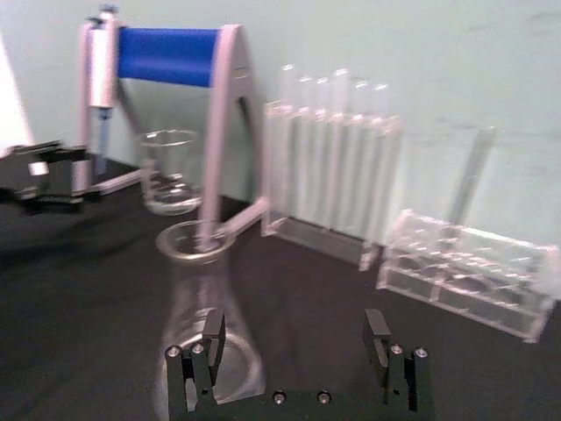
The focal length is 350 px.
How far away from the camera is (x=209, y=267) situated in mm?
220

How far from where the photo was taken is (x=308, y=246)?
1.565ft

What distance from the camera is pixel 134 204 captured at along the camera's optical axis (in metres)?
0.575

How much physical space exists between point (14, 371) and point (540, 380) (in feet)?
1.511

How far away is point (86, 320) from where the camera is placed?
1.144 feet

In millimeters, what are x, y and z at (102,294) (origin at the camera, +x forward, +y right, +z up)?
(385, -197, -94)

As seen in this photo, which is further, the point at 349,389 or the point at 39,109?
the point at 39,109

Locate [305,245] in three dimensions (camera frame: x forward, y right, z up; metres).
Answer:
(0.480, 0.038, -0.048)

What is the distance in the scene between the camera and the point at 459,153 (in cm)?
39.2

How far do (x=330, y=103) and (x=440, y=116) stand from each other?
0.411 feet

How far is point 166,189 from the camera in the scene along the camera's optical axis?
546 mm

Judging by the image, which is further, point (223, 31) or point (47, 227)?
point (47, 227)

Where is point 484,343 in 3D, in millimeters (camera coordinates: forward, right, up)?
(338, 204, -131)

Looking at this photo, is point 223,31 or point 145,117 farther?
point 145,117

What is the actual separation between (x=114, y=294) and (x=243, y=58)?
1.026ft

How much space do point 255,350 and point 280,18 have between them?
1.318ft

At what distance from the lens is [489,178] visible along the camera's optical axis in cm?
38.5

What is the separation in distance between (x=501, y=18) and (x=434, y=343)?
1.049 ft

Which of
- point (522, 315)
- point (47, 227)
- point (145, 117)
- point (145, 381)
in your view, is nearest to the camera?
point (145, 381)

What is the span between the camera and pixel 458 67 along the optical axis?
36.0cm

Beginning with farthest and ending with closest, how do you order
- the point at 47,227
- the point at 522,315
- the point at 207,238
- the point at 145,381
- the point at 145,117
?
the point at 145,117 > the point at 47,227 > the point at 522,315 > the point at 145,381 > the point at 207,238

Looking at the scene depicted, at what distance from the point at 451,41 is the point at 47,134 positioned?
0.977m

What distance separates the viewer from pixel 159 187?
538mm
